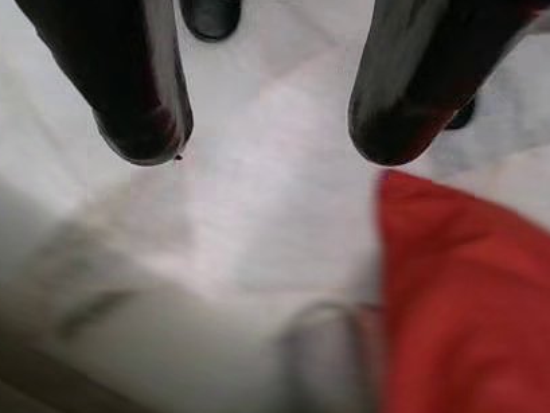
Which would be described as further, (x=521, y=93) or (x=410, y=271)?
(x=521, y=93)

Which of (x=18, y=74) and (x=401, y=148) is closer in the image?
(x=401, y=148)

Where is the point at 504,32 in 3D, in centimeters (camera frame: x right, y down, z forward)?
(2.7, -2.0, 6.2)

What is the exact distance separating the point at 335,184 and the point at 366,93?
0.548m

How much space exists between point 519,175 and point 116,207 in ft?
1.643

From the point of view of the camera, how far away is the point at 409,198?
63.3cm

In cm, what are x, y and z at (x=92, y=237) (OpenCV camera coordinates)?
(-21.2, 3.6, 61.4)

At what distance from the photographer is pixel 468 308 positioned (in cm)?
49.0

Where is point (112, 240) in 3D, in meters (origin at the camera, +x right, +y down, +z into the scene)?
(-0.190, 0.039, 0.617)

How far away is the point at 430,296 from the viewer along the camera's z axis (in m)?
0.516

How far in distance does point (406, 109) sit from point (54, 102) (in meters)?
0.581

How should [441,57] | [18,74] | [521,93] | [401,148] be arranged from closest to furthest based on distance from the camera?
[441,57] → [401,148] → [18,74] → [521,93]

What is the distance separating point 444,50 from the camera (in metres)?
0.066

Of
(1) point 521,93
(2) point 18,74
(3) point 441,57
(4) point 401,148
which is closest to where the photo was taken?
(3) point 441,57

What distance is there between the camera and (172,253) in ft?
2.065

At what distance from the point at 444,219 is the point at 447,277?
9.4cm

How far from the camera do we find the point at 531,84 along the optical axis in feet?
2.189

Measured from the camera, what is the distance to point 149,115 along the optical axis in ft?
0.251

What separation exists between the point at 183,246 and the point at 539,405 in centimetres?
39.0

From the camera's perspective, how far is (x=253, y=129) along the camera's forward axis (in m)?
0.618

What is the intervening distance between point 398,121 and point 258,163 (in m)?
0.540

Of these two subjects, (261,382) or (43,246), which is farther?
(261,382)

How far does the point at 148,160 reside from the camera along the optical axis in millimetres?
91
